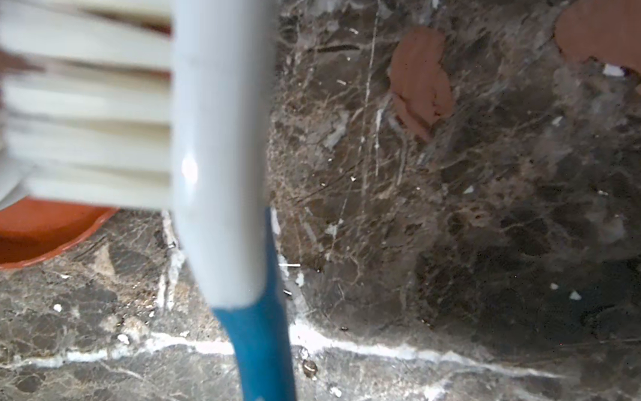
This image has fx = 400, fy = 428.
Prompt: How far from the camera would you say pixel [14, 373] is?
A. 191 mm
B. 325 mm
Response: A

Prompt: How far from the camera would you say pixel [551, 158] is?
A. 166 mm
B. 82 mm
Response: A

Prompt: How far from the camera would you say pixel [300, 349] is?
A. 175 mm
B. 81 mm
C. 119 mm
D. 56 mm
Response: A

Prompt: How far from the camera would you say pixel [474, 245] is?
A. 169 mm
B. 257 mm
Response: A

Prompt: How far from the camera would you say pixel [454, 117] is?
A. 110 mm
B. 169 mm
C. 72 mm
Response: B

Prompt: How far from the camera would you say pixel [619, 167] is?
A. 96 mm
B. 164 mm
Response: B

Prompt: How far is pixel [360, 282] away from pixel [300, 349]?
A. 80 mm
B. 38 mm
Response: B

